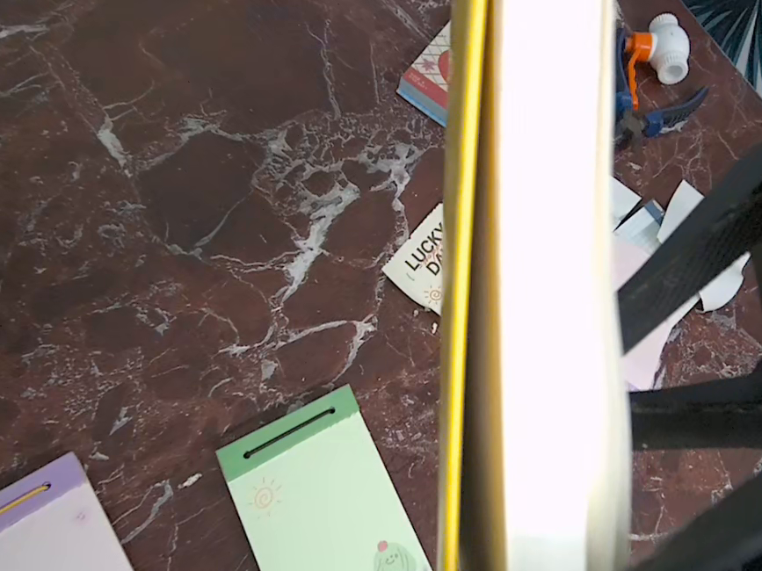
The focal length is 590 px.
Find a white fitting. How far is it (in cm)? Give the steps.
Location: (668, 60)
Edges: (668, 13), (670, 84)
Span in pixels = √((670 − 668)² + (84 − 13)²) = 71 px
Physical span ≈ 7.5 cm
Depth = focal length × physical span / span in pixels = 590 × 7.5 / 71 = 62.3 cm
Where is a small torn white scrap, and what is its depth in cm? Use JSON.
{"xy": [417, 269], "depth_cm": 47.1}
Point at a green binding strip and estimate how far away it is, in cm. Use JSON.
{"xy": [334, 408], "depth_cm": 39.1}
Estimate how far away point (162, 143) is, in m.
0.455
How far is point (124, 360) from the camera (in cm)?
38.5
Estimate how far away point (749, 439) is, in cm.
13.5
